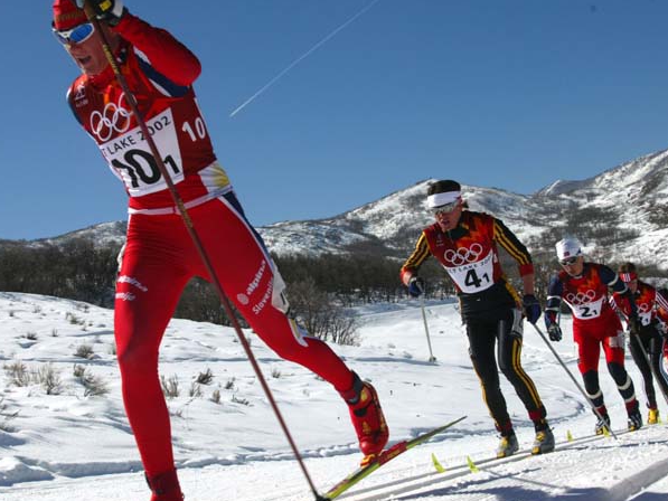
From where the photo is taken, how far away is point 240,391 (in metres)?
10.5

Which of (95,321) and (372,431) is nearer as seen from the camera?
(372,431)

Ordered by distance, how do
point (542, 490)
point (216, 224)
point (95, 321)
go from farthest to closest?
1. point (95, 321)
2. point (216, 224)
3. point (542, 490)

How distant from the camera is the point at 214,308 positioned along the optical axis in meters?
33.6

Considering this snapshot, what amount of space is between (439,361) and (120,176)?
2135 centimetres

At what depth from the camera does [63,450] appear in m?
5.49

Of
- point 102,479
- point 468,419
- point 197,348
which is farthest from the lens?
point 197,348

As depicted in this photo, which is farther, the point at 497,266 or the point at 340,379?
the point at 497,266

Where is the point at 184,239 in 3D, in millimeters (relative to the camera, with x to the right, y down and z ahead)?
(-675, -47, 3030)

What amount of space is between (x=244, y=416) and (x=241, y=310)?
5587 mm

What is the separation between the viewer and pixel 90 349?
43.1ft

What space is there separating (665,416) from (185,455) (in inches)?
416

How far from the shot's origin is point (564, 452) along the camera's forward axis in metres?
3.90

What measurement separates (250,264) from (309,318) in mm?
26777

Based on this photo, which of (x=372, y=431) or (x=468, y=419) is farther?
(x=468, y=419)

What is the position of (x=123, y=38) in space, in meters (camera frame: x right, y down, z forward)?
(-0.92, -0.93, 2.94)

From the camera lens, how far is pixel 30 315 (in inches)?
778

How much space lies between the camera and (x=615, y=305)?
338 inches

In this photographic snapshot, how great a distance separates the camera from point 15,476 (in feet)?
14.9

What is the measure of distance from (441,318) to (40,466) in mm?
47363

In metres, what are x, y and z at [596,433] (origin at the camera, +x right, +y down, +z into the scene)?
(2.44, 1.71, 6.66)

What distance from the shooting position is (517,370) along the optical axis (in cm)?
555

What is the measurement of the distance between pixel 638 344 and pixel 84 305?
2009 cm
